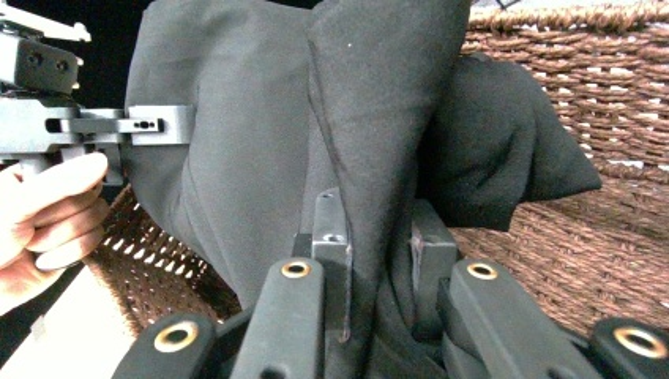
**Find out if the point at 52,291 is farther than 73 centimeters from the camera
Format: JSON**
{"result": false}

